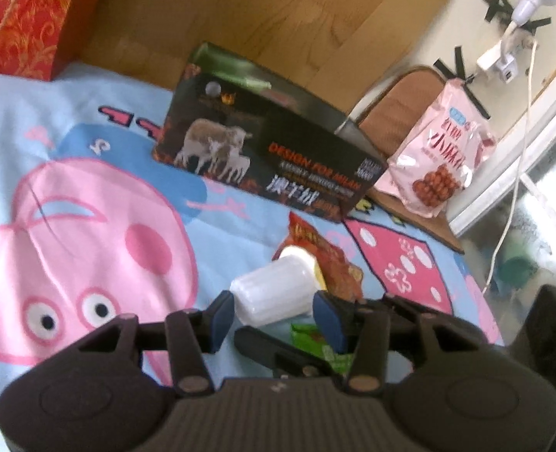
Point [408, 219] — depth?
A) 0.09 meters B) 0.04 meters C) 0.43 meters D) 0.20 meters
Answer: C) 0.43 meters
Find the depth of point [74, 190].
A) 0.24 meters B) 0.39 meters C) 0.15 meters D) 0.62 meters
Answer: C) 0.15 meters
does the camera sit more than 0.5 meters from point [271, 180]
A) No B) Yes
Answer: A) No
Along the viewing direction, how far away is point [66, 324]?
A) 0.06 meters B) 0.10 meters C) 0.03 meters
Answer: B) 0.10 meters
